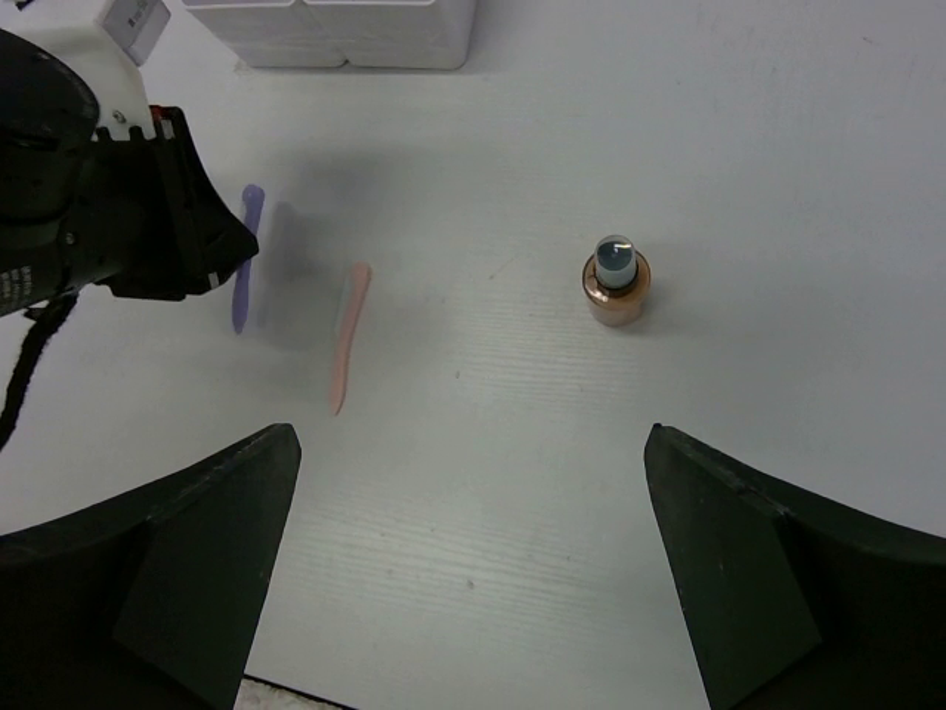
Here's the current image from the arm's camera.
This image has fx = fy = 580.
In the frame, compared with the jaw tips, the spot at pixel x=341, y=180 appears higher.
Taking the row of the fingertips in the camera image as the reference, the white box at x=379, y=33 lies above it.
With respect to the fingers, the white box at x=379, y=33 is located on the left.
